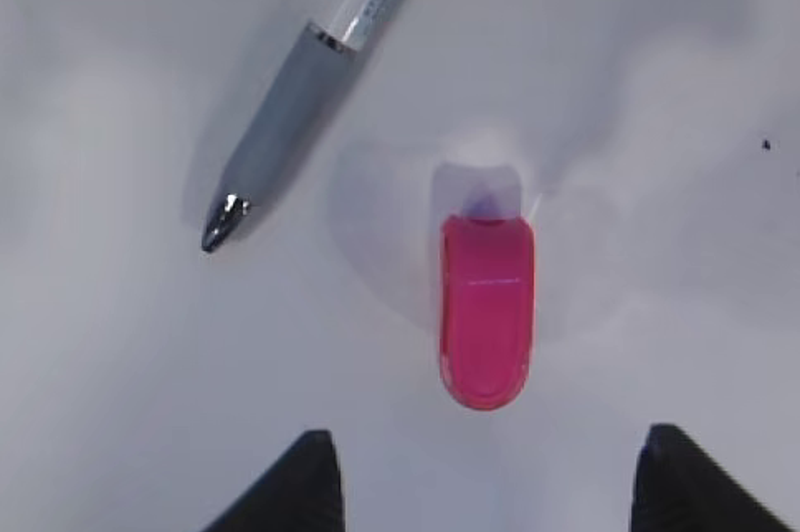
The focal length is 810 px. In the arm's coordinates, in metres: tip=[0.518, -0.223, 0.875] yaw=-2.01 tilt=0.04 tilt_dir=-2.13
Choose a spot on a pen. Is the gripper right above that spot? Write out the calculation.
Pen: at (291, 114)
Spot straight below the gripper: (470, 305)
Error right in the picture ≈ -0.036 m
Error up in the picture ≈ 0.033 m
Picture right, in the arm's axes = (cos(yaw), sin(yaw)) = (cos(-2.01), sin(-2.01)) = (-0.425, -0.905)
Picture up, in the arm's axes = (-sin(yaw), cos(yaw)) = (0.905, -0.425)
Move = error right × picture right + error up × picture up = -0.036 × (-0.425, -0.905) + 0.033 × (0.905, -0.425) = (0.045, 0.019) m
Target = tip + move = (0.518, -0.223) + (0.045, 0.019) = (0.563, -0.204) m
Length of the move = √(0.045² + 0.019²) = 0.049 m
Lined up (within 0.02 m)? 0.049 ≥ 0.02, so no
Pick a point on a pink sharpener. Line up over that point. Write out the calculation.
Pink sharpener: at (485, 308)
Spot straight below the gripper: (470, 305)
Error right in the picture ≈ 0.004 m
Error up in the picture ≈ -0.001 m
Picture right, in the arm's axes = (cos(yaw), sin(yaw)) = (cos(-2.01), sin(-2.01)) = (-0.425, -0.905)
Picture up, in the arm's axes = (-sin(yaw), cos(yaw)) = (0.905, -0.425)
Move = error right × picture right + error up × picture up = 0.004 × (-0.425, -0.905) + (-0.001) × (0.905, -0.425) = (-0.003, -0.003) m
Target = tip + move = (0.518, -0.223) + (-0.003, -0.003) = (0.515, -0.226) m
Length of the move = √((-0.003)² + (-0.003)²) = 0.004 m
Lined up before the move (within 0.02 m)? 0.004 < 0.02, so yes
